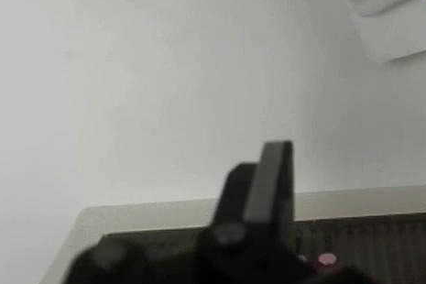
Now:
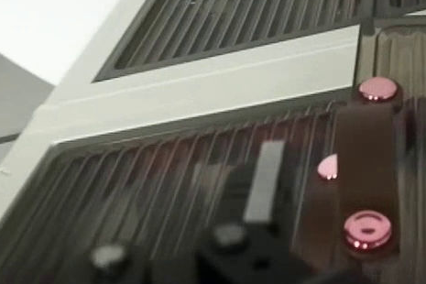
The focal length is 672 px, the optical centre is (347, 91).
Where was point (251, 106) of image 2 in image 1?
out of view
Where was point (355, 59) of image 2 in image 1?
out of view
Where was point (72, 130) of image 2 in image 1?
out of view
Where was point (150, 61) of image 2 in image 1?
out of view
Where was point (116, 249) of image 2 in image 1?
on the gripper
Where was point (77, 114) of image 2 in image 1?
out of view
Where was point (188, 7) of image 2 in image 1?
out of view
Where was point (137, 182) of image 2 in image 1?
out of view
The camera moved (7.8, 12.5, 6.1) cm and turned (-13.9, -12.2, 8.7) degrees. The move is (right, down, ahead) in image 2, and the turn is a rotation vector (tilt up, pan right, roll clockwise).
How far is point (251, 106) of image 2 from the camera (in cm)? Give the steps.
Match in image 1: out of view, so can't triangulate
Depth ~ 37.9 cm
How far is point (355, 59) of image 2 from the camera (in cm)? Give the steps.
Match in image 1: out of view, so can't triangulate
Depth ~ 38.4 cm
